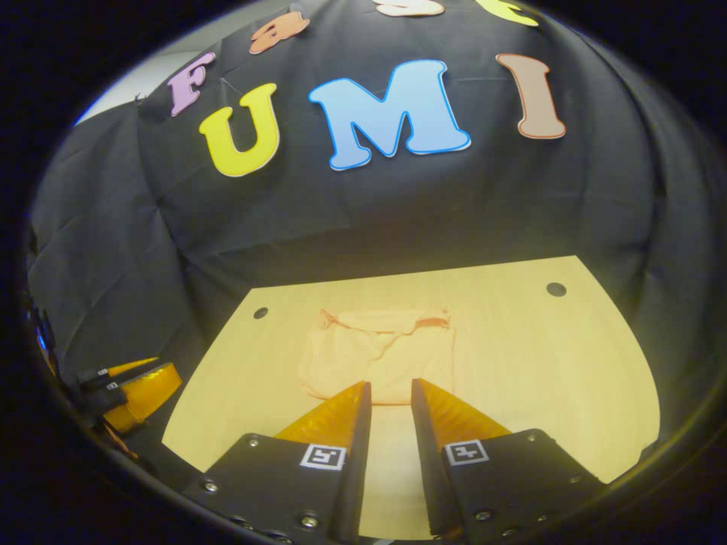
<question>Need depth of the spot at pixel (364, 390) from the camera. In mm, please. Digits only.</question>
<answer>139</answer>
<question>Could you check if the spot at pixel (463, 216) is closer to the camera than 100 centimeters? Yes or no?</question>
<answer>Yes</answer>
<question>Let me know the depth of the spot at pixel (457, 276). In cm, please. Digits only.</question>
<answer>64.4</answer>
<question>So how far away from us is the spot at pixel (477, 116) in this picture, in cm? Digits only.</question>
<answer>42.8</answer>
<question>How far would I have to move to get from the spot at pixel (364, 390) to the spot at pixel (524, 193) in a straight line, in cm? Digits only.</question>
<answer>63.3</answer>
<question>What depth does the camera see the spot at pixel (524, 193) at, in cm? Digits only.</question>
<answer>49.6</answer>
